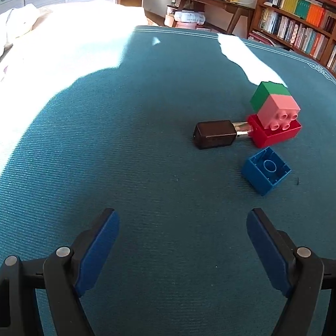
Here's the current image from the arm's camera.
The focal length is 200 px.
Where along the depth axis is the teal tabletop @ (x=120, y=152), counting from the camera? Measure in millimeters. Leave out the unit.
168
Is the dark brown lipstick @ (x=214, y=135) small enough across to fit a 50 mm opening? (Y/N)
Y
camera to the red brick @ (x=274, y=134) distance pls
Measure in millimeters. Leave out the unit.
183
